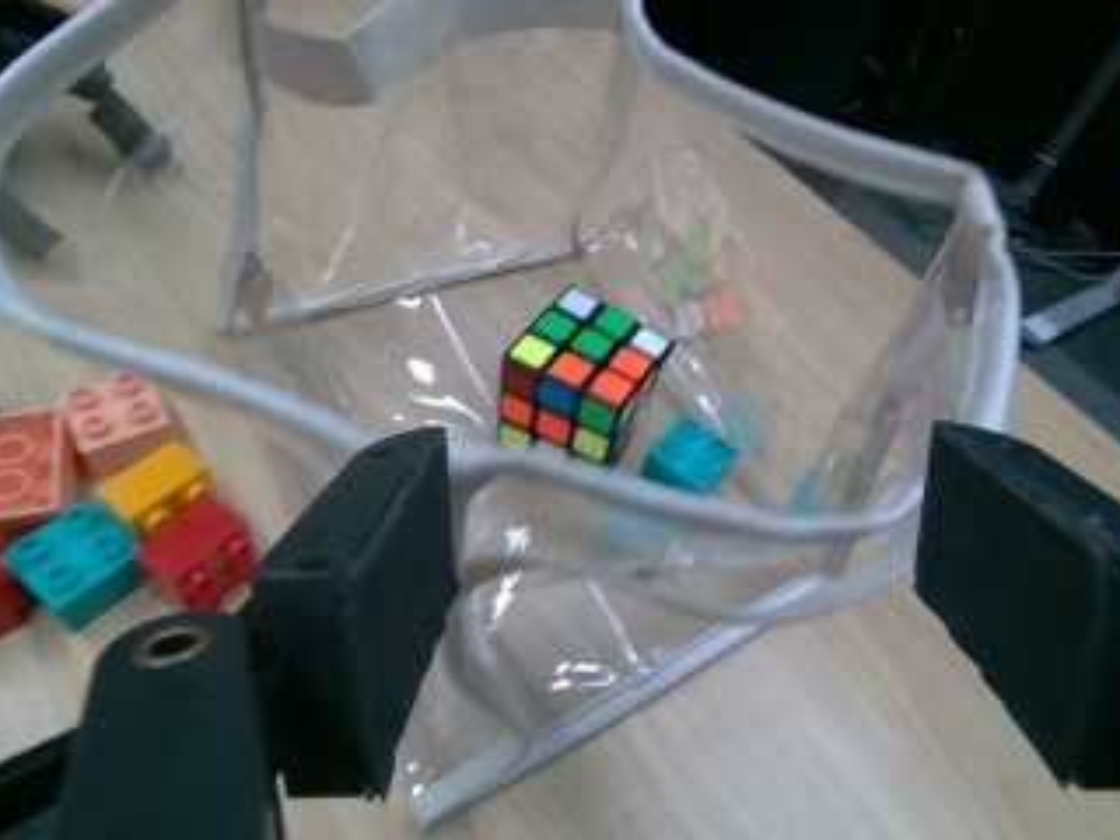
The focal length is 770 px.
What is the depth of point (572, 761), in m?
0.275
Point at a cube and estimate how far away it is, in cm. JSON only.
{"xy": [579, 372], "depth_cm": 31.6}
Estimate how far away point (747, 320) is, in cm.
45.6
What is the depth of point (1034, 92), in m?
2.028
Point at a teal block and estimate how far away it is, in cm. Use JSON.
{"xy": [75, 565], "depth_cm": 25.9}
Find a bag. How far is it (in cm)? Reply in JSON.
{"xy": [418, 162], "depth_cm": 48.3}
